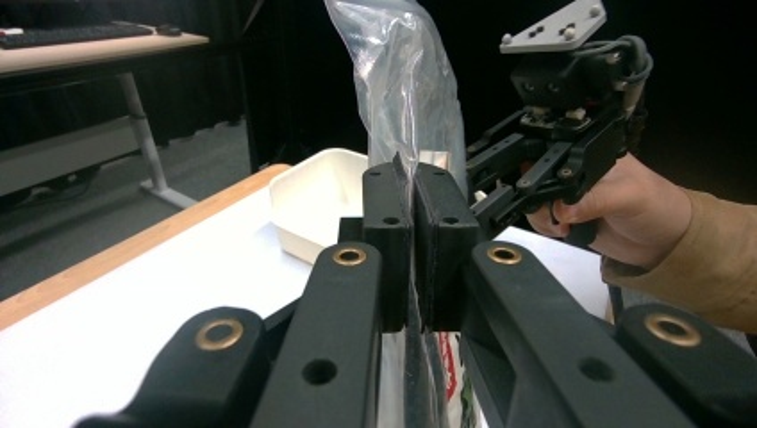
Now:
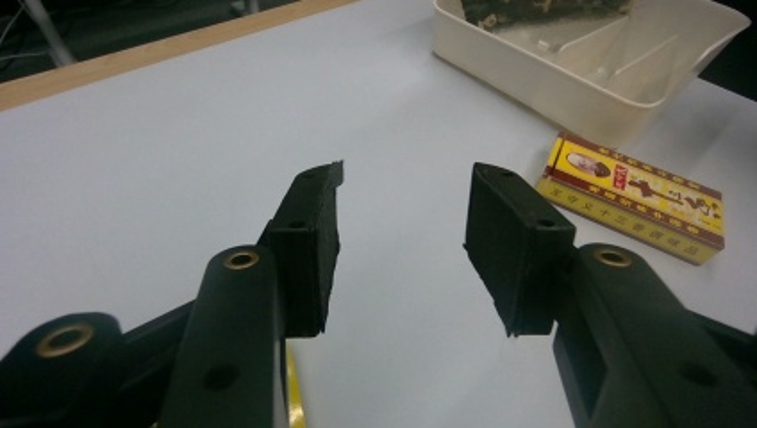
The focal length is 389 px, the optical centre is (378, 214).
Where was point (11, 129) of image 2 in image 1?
out of view
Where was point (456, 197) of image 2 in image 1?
hidden
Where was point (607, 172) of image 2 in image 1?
hidden
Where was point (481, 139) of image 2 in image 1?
hidden
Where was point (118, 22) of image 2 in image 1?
[18, 222]
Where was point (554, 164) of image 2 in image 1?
hidden
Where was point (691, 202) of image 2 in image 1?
hidden
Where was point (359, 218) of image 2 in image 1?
out of view
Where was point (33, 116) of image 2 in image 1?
out of view
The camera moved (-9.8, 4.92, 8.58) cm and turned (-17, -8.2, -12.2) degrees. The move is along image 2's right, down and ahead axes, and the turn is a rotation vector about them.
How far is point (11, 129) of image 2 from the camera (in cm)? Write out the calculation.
Same point in image 1: out of view, so can't triangulate
Estimated depth ~ 28.3 cm
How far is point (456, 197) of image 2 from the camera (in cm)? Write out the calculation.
Same point in image 1: hidden, so can't triangulate
Estimated depth ~ 28.4 cm
